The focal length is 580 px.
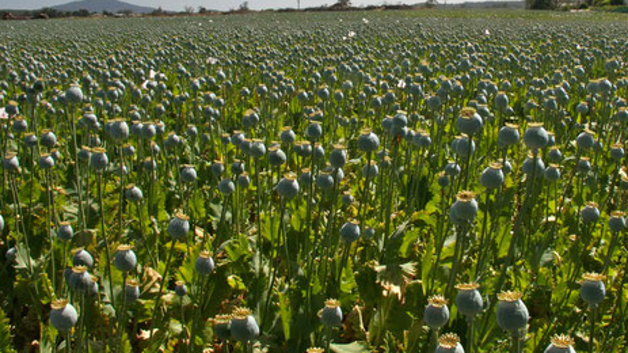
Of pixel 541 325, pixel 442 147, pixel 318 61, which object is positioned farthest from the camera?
pixel 318 61

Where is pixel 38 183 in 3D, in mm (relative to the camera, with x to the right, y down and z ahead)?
(-1835, 42, 4092)

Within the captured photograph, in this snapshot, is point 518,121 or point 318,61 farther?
point 318,61

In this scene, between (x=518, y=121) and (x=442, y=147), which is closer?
(x=442, y=147)

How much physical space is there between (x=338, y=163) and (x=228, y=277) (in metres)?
0.86

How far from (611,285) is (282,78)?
4846mm

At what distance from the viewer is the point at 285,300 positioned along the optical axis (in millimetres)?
2465

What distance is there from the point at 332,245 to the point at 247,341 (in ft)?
5.49

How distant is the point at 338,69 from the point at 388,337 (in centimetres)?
587

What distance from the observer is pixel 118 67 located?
8333 mm

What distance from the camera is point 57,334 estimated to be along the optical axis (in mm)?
2563

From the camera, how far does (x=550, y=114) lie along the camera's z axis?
553cm

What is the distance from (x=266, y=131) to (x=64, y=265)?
8.46 feet

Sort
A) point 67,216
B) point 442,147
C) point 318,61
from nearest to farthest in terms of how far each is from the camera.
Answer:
point 67,216 < point 442,147 < point 318,61

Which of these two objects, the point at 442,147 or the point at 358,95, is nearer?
the point at 442,147

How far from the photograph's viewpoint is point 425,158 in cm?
439

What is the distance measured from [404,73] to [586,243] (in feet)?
16.5

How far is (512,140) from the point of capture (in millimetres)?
2234

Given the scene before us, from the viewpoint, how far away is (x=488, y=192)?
225 centimetres

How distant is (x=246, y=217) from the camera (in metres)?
4.01

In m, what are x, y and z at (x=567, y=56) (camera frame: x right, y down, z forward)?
(4.40, -2.08, 9.53)

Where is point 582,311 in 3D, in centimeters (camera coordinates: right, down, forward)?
(117, 59, 244)

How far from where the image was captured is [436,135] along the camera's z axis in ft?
14.5
